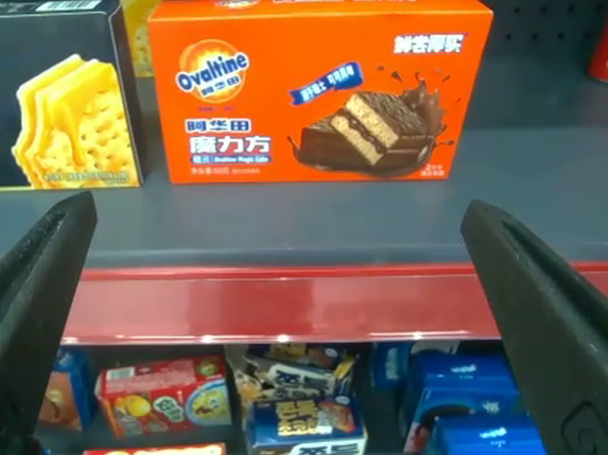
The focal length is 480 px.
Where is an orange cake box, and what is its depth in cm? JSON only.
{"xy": [316, 84], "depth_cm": 25.9}
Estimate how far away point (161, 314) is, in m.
0.25
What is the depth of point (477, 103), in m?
0.39
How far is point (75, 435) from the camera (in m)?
0.61
